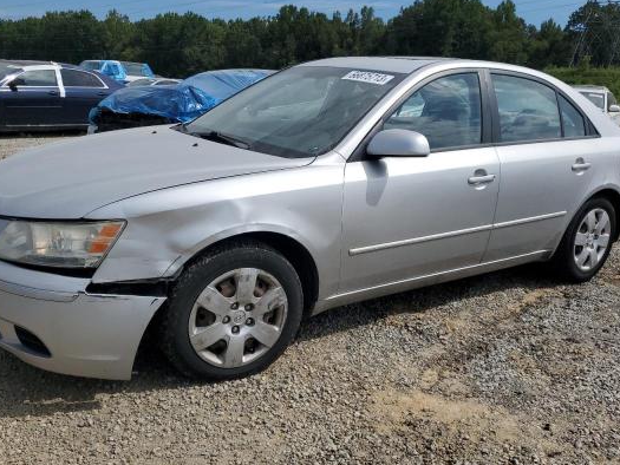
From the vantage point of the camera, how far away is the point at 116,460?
266 cm

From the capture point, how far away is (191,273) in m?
3.01

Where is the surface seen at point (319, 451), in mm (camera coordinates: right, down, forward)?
(39, 912, 2800)

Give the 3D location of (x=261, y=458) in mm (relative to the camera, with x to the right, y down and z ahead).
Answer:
(-197, 918, 2730)

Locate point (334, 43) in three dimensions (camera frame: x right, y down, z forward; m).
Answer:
(2.92, -22.34, 79.11)

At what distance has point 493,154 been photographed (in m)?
4.10

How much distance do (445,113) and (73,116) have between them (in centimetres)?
1054

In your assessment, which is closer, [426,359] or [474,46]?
[426,359]

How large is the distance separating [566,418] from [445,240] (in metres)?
1.21

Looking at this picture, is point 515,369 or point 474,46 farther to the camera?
point 474,46

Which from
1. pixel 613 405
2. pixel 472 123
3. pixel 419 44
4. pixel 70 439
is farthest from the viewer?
pixel 419 44

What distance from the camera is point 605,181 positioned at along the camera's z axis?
4.80 meters

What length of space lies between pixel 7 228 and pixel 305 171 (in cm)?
139

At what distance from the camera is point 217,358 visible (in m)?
3.22

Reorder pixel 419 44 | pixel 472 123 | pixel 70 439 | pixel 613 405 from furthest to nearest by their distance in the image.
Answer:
1. pixel 419 44
2. pixel 472 123
3. pixel 613 405
4. pixel 70 439

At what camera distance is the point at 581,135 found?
4.77 meters

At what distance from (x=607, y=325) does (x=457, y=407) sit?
1626 millimetres

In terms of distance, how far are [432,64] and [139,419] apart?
8.58ft

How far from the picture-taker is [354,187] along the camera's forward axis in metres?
3.46

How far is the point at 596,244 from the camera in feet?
16.4

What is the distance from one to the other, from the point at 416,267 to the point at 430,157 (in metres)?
0.63

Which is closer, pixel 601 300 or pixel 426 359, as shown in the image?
pixel 426 359

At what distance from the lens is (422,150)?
3448 mm
